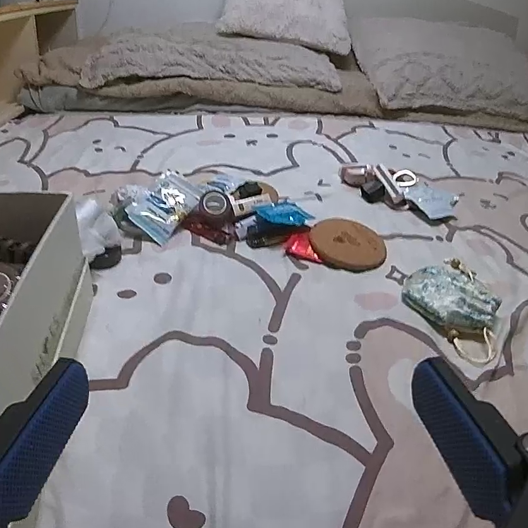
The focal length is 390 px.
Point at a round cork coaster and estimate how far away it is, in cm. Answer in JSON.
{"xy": [343, 243], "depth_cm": 45.1}
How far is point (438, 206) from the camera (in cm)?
52.7
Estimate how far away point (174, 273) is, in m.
0.424
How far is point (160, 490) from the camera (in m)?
0.222
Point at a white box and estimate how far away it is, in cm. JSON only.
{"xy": [21, 363], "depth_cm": 20.9}
